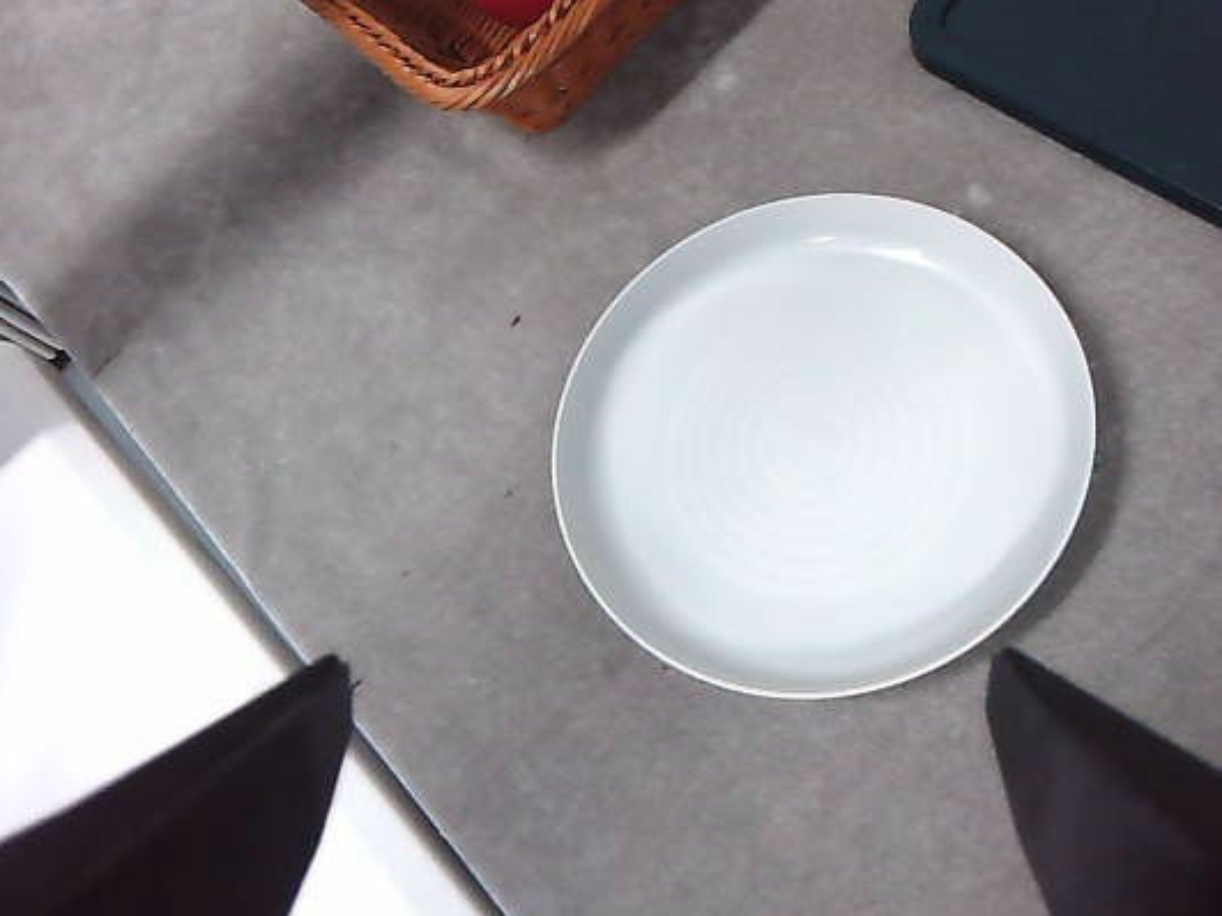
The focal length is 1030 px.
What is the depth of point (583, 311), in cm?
42.5
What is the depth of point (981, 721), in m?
0.320
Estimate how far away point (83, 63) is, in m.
0.593
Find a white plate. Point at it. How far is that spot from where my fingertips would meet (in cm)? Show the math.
Where the fingertips would meet: at (677, 685), depth ≈ 12.3 cm
White plate: at (825, 443), depth ≈ 36.7 cm
Ahead = object depth − fingertip depth = 36.7 − 12.3 = 24.4 cm
Right of the fingertips ≈ 5.4 cm
Down from the fingertips ≈ -2.7 cm
Straight-line distance = √(ahead² + right² + down²) = √(24.4² + 5.4² + (-2.7)²) = 25.1 cm
